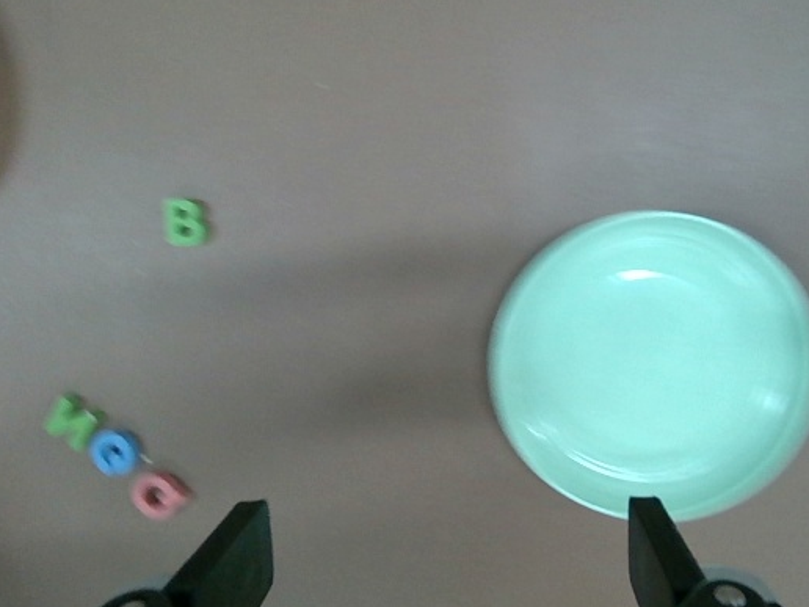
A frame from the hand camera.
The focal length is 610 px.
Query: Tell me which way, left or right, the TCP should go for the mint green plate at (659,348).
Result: right
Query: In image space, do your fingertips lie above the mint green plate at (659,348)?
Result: no
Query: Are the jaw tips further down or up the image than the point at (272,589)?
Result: up
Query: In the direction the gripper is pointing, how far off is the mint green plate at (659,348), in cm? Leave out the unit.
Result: 22.8
